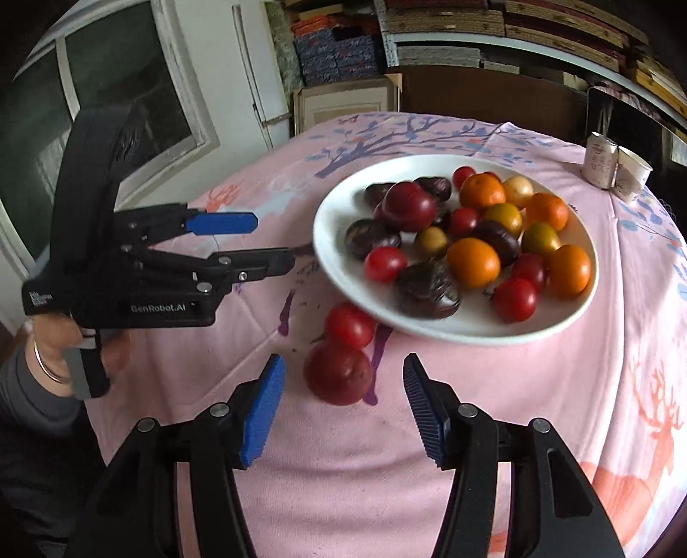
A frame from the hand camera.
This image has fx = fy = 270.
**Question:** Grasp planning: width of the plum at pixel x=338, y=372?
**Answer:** Best guess: 38 mm.

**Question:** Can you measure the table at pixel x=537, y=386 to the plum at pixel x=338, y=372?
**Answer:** 128 mm or so.

